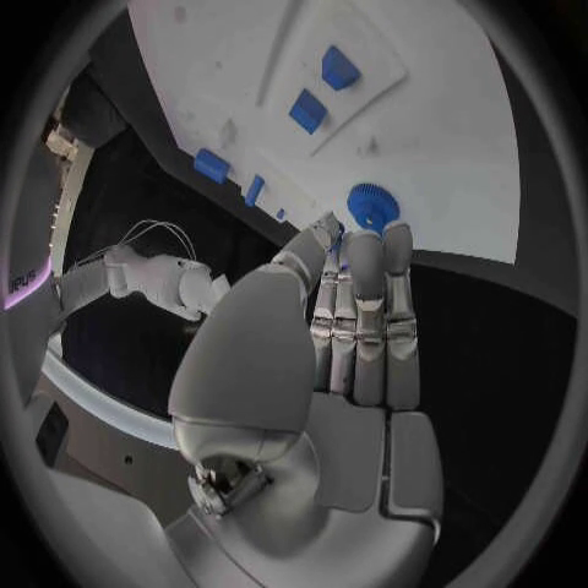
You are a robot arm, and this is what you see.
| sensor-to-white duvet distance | Not found |
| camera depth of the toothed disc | 5.9 inches |
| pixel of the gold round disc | Gold round disc not found |
